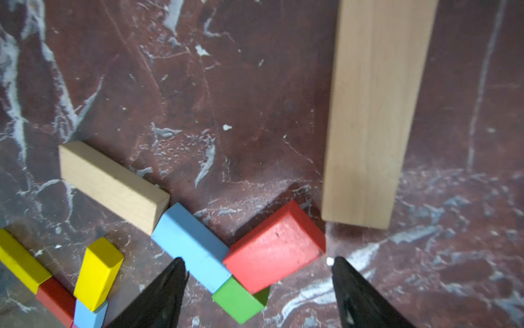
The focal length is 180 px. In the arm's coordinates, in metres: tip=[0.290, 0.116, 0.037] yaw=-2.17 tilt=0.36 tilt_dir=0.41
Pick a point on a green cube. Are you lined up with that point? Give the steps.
Green cube: pixel (243, 304)
Spot straight below the gripper: (266, 247)
Error right in the image ≈ -0.016 m
Error up in the image ≈ -0.050 m
Image right, in the arm's axes = (cos(yaw), sin(yaw)) = (cos(-2.17), sin(-2.17)) = (-0.564, -0.826)
Image up, in the arm's axes = (-sin(yaw), cos(yaw)) = (0.826, -0.564)
Move = error right × image right + error up × image up = -0.016 × (-0.564, -0.826) + (-0.050) × (0.826, -0.564) = (-0.032, 0.041) m
Target = tip + move = (0.290, 0.116) + (-0.032, 0.041) = (0.258, 0.157) m
Length of the move = √((-0.032)² + 0.041²) = 0.052 m
Lined up (within 0.02 m)? 0.052 ≥ 0.02, so no
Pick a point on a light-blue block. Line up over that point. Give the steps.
Light-blue block: pixel (181, 235)
Spot straight below the gripper: (266, 247)
Error right in the image ≈ -0.060 m
Error up in the image ≈ -0.006 m (measured parallel to the ground, though from here the point appears above the landing spot)
Image right, in the arm's axes = (cos(yaw), sin(yaw)) = (cos(-2.17), sin(-2.17)) = (-0.564, -0.826)
Image up, in the arm's axes = (-sin(yaw), cos(yaw)) = (0.826, -0.564)
Move = error right × image right + error up × image up = -0.060 × (-0.564, -0.826) + (-0.006) × (0.826, -0.564) = (0.029, 0.053) m
Target = tip + move = (0.290, 0.116) + (0.029, 0.053) = (0.319, 0.169) m
Length of the move = √(0.029² + 0.053²) = 0.060 m
Lined up before moving (within 0.02 m)? 0.060 ≥ 0.02, so no
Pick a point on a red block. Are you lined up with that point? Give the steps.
Red block: pixel (284, 244)
Spot straight below the gripper: (266, 247)
Error right in the image ≈ 0.011 m
Error up in the image ≈ 0.004 m
Image right, in the arm's axes = (cos(yaw), sin(yaw)) = (cos(-2.17), sin(-2.17)) = (-0.564, -0.826)
Image up, in the arm's axes = (-sin(yaw), cos(yaw)) = (0.826, -0.564)
Move = error right × image right + error up × image up = 0.011 × (-0.564, -0.826) + 0.004 × (0.826, -0.564) = (-0.003, -0.011) m
Target = tip + move = (0.290, 0.116) + (-0.003, -0.011) = (0.287, 0.105) m
Length of the move = √((-0.003)² + (-0.011)²) = 0.011 m
Lined up (within 0.02 m)? 0.011 < 0.02, so yes
